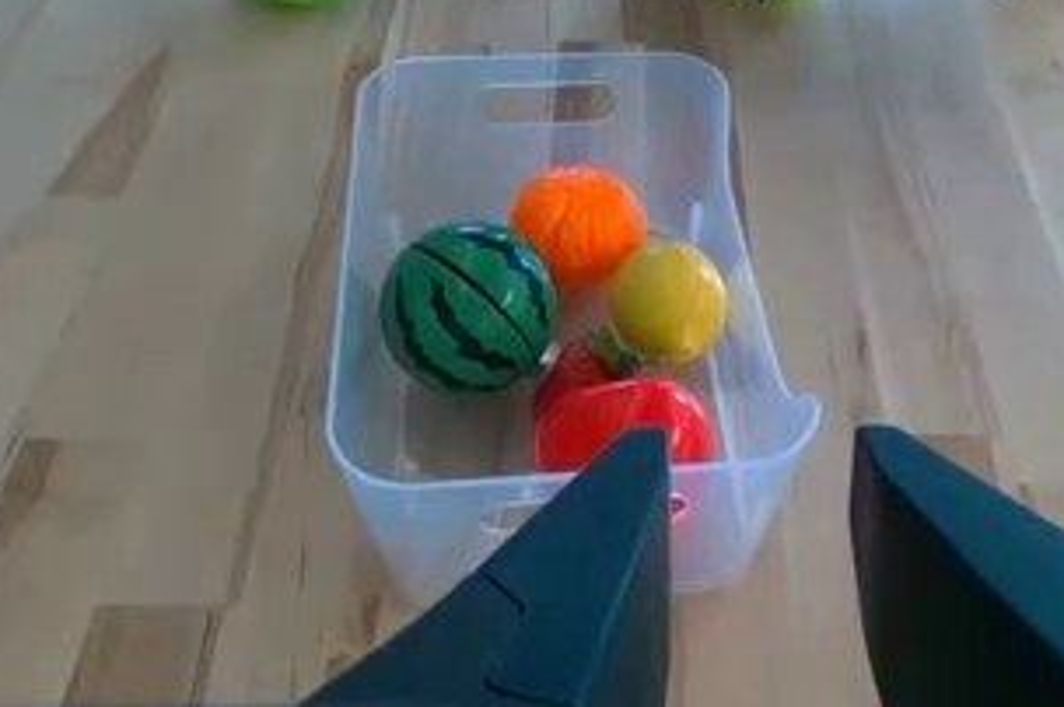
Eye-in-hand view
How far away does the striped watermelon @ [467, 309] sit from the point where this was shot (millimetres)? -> around 387 millimetres
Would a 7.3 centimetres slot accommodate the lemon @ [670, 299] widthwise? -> yep
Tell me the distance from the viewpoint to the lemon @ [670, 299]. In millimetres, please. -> around 405 millimetres
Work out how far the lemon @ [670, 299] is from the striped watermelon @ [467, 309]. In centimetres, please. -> around 7.1 centimetres
